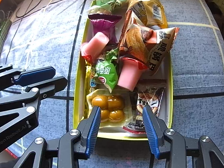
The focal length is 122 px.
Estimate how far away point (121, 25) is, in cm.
23.4
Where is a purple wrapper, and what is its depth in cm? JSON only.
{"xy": [104, 26], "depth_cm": 19.7}
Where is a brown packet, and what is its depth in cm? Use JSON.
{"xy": [149, 101], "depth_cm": 18.5}
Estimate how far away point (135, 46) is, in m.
0.170
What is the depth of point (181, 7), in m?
0.237
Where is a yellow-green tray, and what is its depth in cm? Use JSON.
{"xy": [76, 81], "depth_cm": 19.8}
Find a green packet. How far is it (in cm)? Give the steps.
Location: (106, 75)
Edge pixels: (95, 69), (116, 70)
Span in pixels = √((116 - 95)² + (70 - 69)²) = 21 px
True span ≈ 3.3 cm
Depth = focal length · true span / span in pixels = 122 · 3.3 / 21 = 19.2 cm
